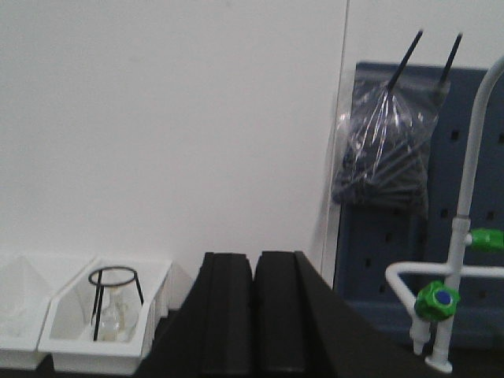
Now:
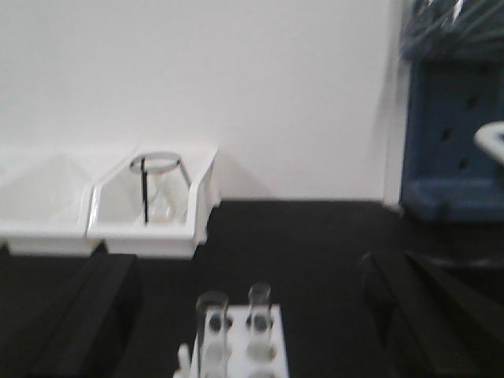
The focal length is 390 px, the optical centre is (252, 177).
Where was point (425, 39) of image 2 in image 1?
[348, 190]
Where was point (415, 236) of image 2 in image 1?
hidden
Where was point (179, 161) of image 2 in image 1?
[135, 277]
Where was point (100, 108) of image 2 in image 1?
[65, 217]
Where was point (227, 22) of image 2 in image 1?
[191, 156]
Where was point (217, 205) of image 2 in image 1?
[164, 315]
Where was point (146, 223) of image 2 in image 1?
[95, 337]
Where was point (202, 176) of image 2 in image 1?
[155, 293]
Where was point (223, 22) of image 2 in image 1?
[187, 155]
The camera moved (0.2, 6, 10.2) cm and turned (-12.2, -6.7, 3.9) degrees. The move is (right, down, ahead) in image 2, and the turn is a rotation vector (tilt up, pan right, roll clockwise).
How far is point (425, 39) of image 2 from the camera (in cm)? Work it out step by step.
Same point in image 1: (348, 190)
Lens distortion: small
With the camera's turn undone = (348, 190) rotated by (12.2, 6.7, -3.9) degrees = (398, 96)
Parallax in y = 96 − 39 = 57 px
Pixels from centre = 96 − 177 = -81 px
Depth = (focal length × move down − pixels from centre × move ahead) ÷ parallax = (390 × 6 − (-81) × 10.2) ÷ 57 = (2340 − (-826.2)) ÷ 57 = 3166.2 ÷ 57 = 55.5 cm
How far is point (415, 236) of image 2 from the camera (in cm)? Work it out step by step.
Same point in image 1: hidden, so can't triangulate
Estimated depth ≈ 62.8 cm
